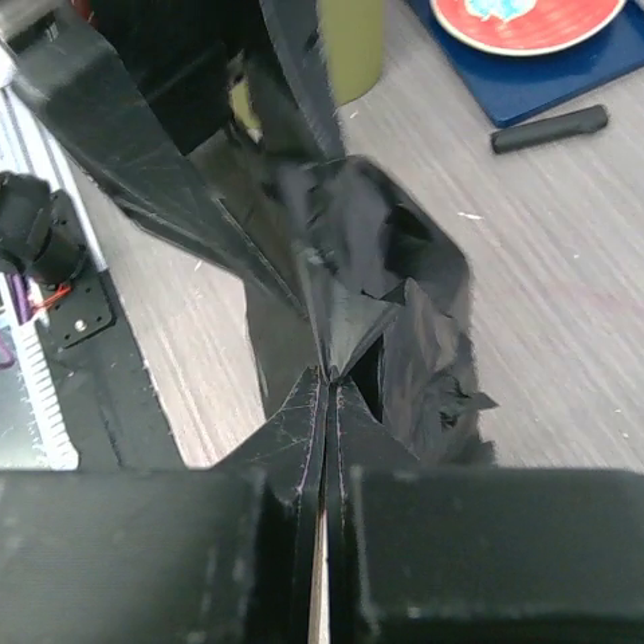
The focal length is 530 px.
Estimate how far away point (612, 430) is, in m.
0.463
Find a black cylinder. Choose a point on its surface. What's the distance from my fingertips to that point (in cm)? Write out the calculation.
Where the fingertips would meet: at (326, 385), depth ≈ 14.9 cm
Black cylinder: at (550, 128), depth ≈ 55.2 cm
Ahead = object depth - fingertip depth = 55.2 - 14.9 = 40.3 cm
Right of the fingertips ≈ 23.0 cm
Down from the fingertips ≈ -22.2 cm
Total distance = √(ahead² + right² + down²) = √(40.3² + 23.0² + (-22.2)²) = 51.4 cm
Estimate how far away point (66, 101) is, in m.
0.120
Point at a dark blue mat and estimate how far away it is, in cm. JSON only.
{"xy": [576, 74], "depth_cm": 57.7}
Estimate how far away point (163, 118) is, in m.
0.178
